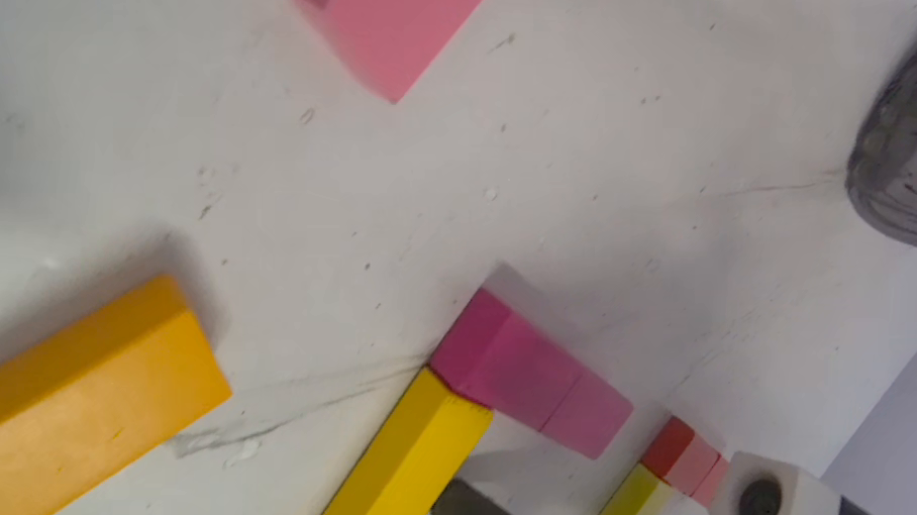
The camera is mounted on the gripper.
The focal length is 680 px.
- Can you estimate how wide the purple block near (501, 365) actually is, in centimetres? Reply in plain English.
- To fit around the purple block near (501, 365), the fingers should spread 2.9cm.
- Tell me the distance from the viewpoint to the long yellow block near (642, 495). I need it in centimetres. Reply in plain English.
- Along the camera's viewing axis, the long yellow block near (642, 495) is 35.2cm out.
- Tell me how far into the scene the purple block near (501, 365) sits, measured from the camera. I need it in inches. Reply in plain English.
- From where the picture was taken, the purple block near (501, 365) is about 8.3in away.
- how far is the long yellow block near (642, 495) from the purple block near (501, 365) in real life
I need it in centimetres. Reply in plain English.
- The estimated distance from the long yellow block near (642, 495) to the purple block near (501, 365) is 19.2cm.
